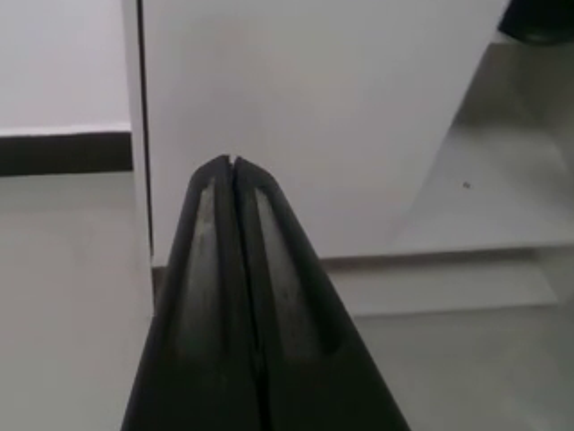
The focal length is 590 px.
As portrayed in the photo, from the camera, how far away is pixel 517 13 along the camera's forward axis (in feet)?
1.845

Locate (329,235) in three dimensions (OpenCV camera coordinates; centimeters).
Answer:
(4.1, 2.0, 63.0)

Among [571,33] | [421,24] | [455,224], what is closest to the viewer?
[421,24]

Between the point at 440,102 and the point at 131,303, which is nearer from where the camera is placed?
the point at 440,102

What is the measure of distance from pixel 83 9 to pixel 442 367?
24.90 inches

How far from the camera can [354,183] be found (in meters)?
0.577

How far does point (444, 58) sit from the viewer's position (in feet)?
1.587

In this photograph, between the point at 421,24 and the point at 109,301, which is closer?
the point at 421,24

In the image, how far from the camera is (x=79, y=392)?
2.165 feet

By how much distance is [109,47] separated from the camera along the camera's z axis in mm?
713

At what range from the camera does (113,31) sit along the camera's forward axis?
69.8 centimetres

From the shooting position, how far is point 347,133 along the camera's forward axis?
0.523 m

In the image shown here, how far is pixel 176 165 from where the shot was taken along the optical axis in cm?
50.3

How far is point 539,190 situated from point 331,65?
41.9 centimetres

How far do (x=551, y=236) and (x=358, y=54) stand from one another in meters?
0.394

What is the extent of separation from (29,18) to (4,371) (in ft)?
1.416

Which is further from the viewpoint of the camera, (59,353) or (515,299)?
(515,299)

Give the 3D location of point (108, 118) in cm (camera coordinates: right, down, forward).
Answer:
(-25.5, -13.8, 79.3)

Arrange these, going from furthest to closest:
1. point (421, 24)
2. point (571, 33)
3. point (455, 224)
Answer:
point (455, 224), point (571, 33), point (421, 24)

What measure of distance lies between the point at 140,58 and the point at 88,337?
1.382 feet

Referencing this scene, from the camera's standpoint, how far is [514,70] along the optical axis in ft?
2.892

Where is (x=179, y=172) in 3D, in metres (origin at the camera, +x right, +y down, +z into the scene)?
(-0.097, -0.038, 0.510)

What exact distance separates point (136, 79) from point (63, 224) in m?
0.430
